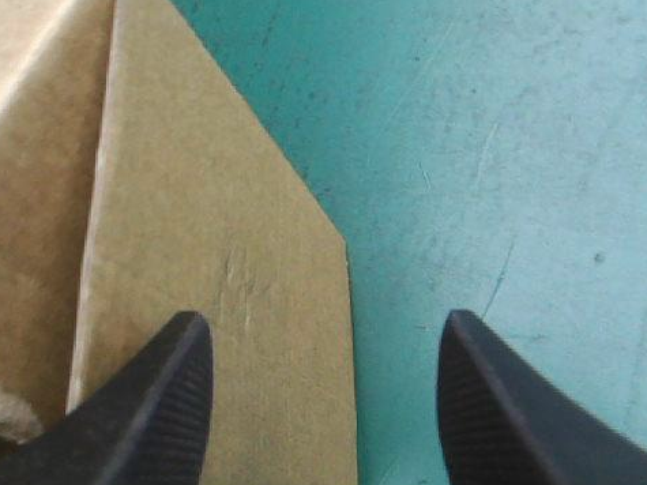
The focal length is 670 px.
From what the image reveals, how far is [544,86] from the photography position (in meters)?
0.285

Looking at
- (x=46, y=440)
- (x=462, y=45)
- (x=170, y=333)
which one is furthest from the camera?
(x=462, y=45)

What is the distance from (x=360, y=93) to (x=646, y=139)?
0.399 ft

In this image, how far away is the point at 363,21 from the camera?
31.9cm

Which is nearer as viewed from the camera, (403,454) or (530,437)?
(530,437)

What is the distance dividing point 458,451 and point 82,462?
58 mm

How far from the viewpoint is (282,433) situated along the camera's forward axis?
0.194 m

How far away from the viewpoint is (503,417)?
88mm

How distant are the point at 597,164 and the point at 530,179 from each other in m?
0.026

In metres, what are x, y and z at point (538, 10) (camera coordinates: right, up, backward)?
(0.095, 0.103, -0.294)

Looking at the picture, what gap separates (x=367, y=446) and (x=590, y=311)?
0.100 metres

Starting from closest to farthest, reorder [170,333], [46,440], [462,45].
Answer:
[46,440] < [170,333] < [462,45]

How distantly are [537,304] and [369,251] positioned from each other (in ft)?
0.232

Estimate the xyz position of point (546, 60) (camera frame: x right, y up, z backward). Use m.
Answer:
(0.096, 0.079, -0.288)

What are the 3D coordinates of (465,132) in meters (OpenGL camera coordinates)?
(0.062, 0.048, -0.291)

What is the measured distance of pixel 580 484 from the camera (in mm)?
72

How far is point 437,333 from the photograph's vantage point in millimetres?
276

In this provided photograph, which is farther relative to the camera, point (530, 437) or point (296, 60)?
point (296, 60)

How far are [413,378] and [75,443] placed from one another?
207 mm

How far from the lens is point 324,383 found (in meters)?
0.240

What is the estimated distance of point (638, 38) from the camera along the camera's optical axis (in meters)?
0.278

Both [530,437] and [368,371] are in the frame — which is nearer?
[530,437]

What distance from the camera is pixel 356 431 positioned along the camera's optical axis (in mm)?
274
